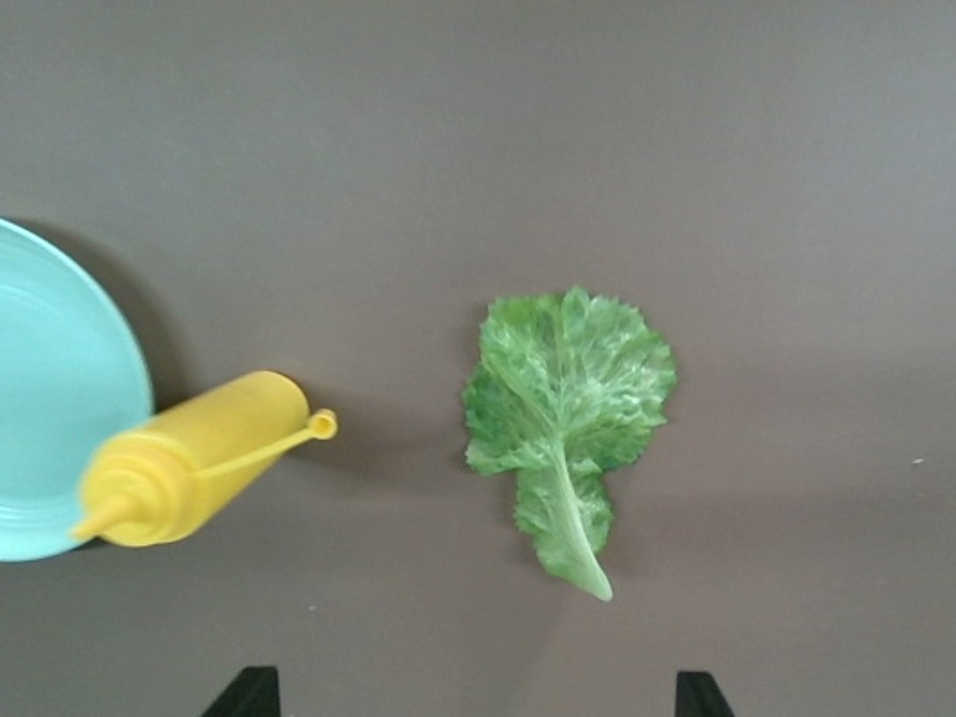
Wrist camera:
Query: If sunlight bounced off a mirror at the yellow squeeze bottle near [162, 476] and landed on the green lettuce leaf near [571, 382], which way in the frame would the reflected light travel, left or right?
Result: right
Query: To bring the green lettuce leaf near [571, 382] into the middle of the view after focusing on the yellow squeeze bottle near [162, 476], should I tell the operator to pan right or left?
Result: right
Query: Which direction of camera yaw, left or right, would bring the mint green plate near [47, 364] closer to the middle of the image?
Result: left
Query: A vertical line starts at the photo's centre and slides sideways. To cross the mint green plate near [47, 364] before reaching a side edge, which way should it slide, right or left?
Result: left
